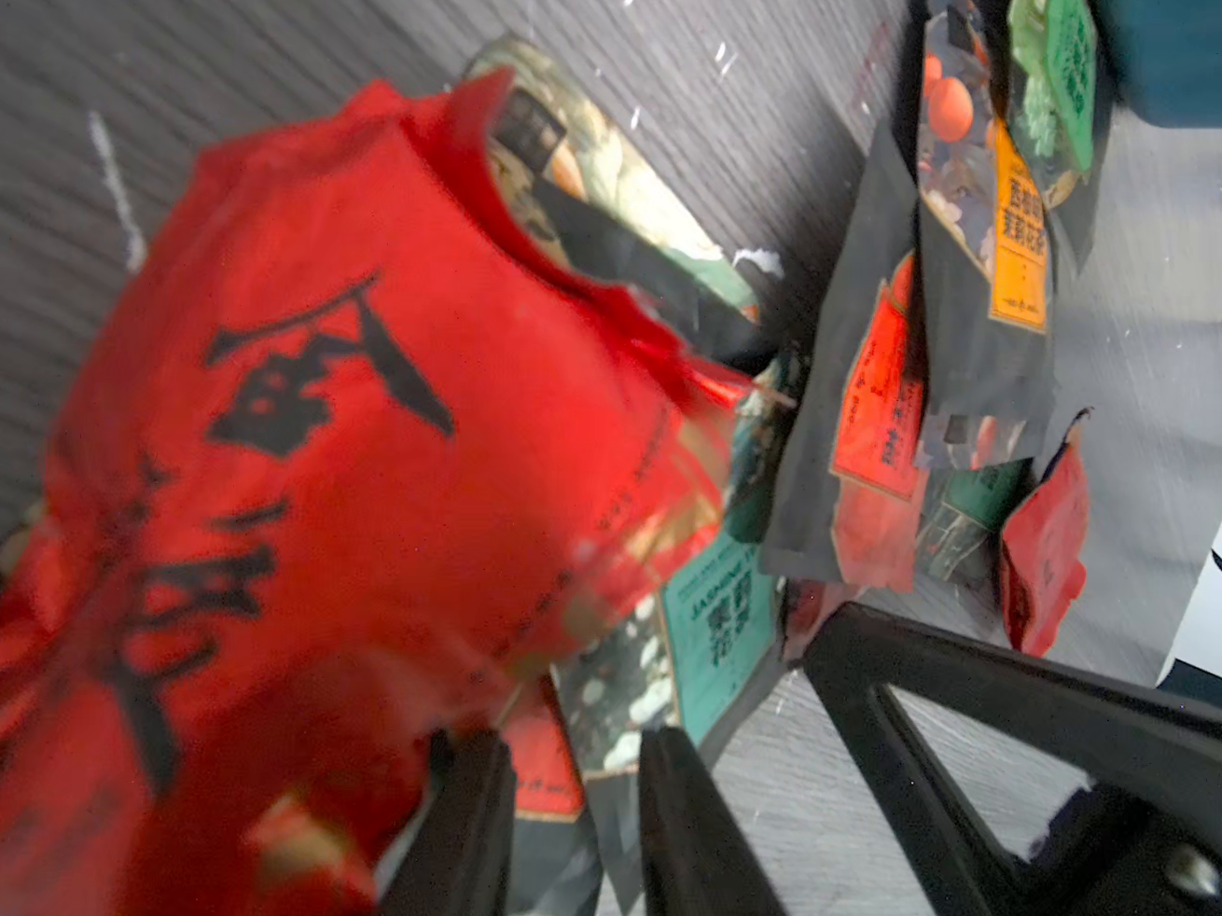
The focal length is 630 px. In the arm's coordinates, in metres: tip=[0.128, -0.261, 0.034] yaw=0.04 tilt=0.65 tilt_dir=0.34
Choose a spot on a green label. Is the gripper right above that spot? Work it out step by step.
Green label: at (1068, 16)
Spot straight below the gripper: (534, 742)
Offset right in the image ≈ 0.166 m
Offset up in the image ≈ 0.121 m
Image right, in the arm's axes = (cos(yaw), sin(yaw)) = (cos(0.04), sin(0.04)) = (0.999, 0.040)
Image up, in the arm's axes = (-sin(yaw), cos(yaw)) = (-0.040, 0.999)
Move = offset right × image right + offset up × image up = 0.166 × (0.999, 0.040) + 0.121 × (-0.040, 0.999) = (0.161, 0.128) m
Target = tip + move = (0.128, -0.261) + (0.161, 0.128) = (0.289, -0.133) m
Length of the move = √(0.161² + 0.128²) = 0.206 m
Lined up (within 0.02 m)? 0.206 ≥ 0.02, so no
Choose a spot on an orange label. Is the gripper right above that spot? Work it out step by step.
Orange label: at (1019, 268)
Spot straight below the gripper: (534, 742)
Offset right in the image ≈ 0.131 m
Offset up in the image ≈ 0.065 m
Image right, in the arm's axes = (cos(yaw), sin(yaw)) = (cos(0.04), sin(0.04)) = (0.999, 0.040)
Image up, in the arm's axes = (-sin(yaw), cos(yaw)) = (-0.040, 0.999)
Move = offset right × image right + offset up × image up = 0.131 × (0.999, 0.040) + 0.065 × (-0.040, 0.999) = (0.128, 0.070) m
Target = tip + move = (0.128, -0.261) + (0.128, 0.070) = (0.256, -0.191) m
Length of the move = √(0.128² + 0.070²) = 0.146 m
Lined up (within 0.02 m)? 0.146 ≥ 0.02, so no
